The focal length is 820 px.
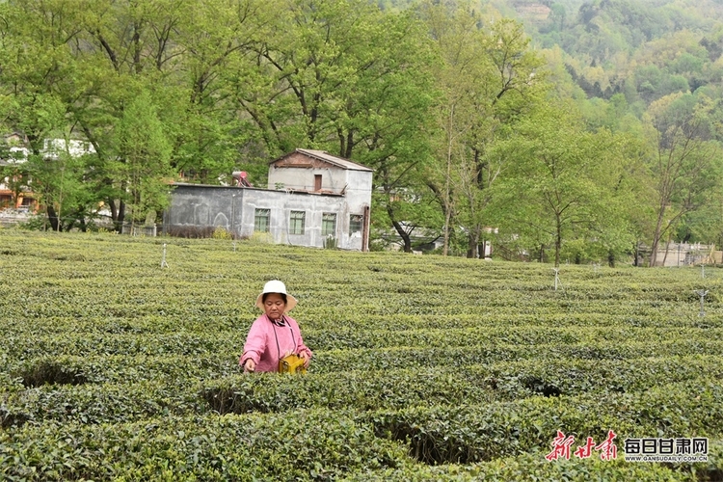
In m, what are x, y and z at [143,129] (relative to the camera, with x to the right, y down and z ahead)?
(-10.12, -5.16, 37.88)

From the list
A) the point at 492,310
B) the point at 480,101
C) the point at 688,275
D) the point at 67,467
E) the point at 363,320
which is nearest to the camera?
the point at 67,467

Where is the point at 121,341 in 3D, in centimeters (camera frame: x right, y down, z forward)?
(-308, 129, 1049)

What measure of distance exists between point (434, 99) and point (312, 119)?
7.13m

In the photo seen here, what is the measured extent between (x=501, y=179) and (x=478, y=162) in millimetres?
2318

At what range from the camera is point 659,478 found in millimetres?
5500

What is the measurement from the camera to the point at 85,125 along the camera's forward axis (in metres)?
40.1

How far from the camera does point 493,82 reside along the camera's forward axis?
49656 mm

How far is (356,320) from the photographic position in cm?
1362

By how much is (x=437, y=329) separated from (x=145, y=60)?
34.6 m

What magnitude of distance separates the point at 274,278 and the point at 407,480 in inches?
605

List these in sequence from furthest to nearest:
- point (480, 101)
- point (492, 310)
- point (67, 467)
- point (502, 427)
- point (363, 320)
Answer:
point (480, 101) > point (492, 310) > point (363, 320) > point (502, 427) > point (67, 467)

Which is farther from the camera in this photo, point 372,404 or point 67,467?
point 372,404

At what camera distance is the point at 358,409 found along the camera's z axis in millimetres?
7590

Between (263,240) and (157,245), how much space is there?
1060 cm

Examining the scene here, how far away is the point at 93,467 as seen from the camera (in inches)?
216

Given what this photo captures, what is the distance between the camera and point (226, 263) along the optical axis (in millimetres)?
24172

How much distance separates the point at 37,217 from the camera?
39469mm

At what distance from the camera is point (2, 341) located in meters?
9.91

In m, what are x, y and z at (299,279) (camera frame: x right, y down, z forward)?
(-1.60, 0.98, 21.06)

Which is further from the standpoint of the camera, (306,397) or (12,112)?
(12,112)

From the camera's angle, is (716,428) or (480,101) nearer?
(716,428)

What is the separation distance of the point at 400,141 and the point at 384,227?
5.19m
